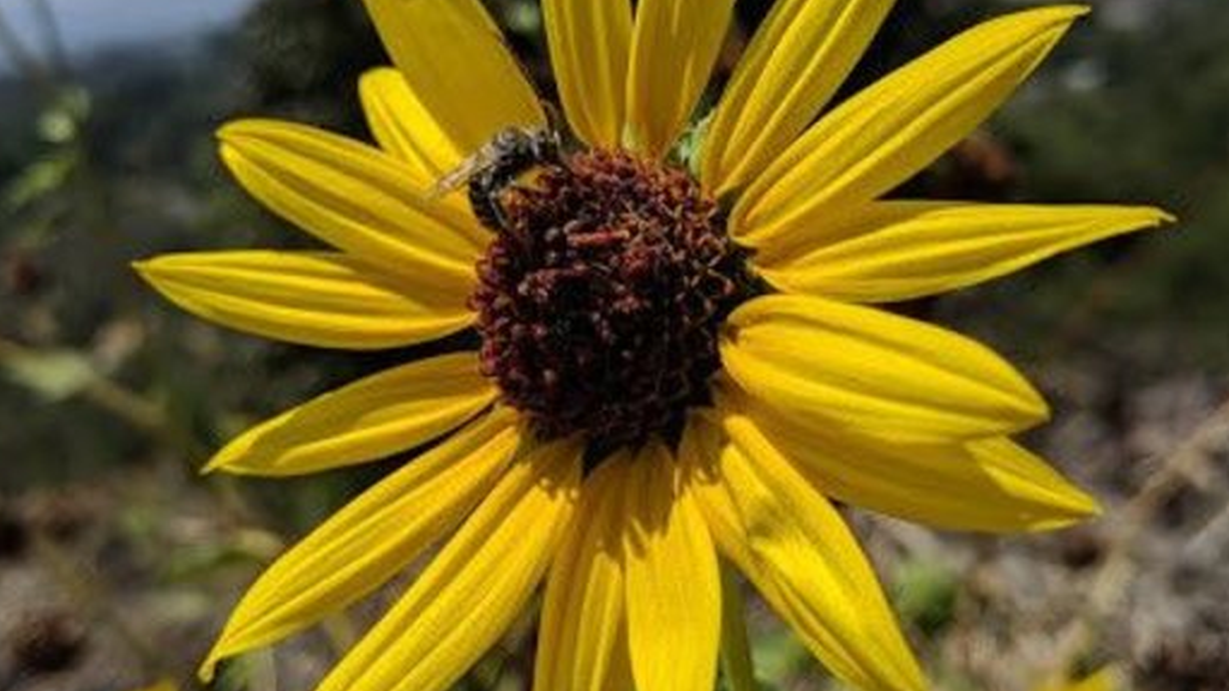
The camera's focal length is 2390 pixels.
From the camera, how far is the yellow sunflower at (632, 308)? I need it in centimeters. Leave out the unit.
21.9
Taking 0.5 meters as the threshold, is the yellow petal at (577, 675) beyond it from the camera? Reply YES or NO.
NO.
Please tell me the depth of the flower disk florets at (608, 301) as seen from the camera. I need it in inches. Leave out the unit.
8.7
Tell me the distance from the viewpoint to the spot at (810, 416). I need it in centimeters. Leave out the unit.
20.2
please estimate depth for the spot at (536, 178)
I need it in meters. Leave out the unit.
0.232
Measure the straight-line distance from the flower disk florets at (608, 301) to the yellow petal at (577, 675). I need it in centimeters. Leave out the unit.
3.5
